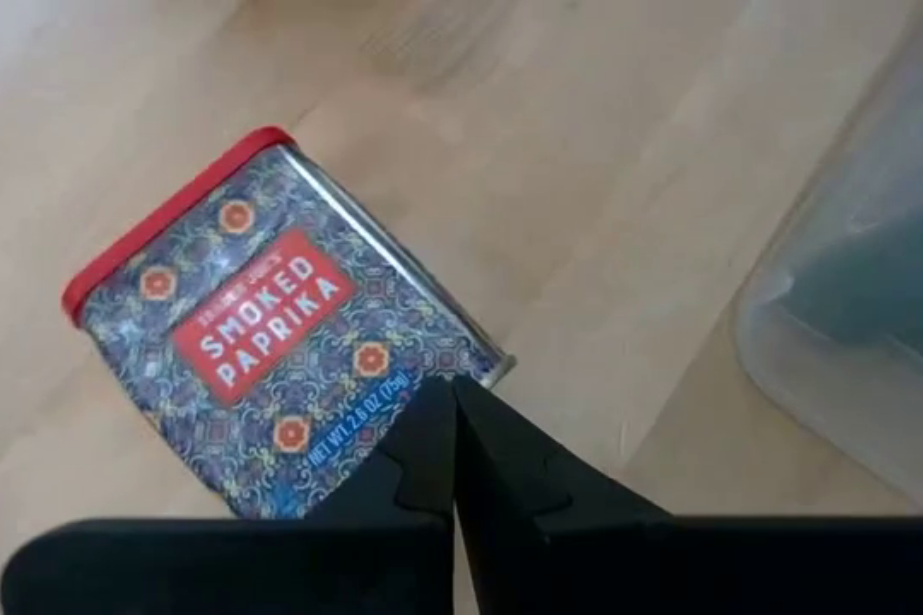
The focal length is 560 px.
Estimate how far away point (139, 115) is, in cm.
16.6
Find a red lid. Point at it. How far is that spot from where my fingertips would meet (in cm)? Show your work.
Where the fingertips would meet: pixel (441, 409), depth ≈ 11.0 cm
Red lid: pixel (267, 137), depth ≈ 11.9 cm
Ahead = object depth − fingertip depth = 11.9 − 11.0 = 0.9 cm
Right of the fingertips ≈ -3.7 cm
Down from the fingertips ≈ -5.7 cm
Straight-line distance = √(ahead² + right² + down²) = √(0.9² + (-3.7)² + (-5.7)²) = 6.9 cm
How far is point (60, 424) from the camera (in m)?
0.146
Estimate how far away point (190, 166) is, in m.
0.163
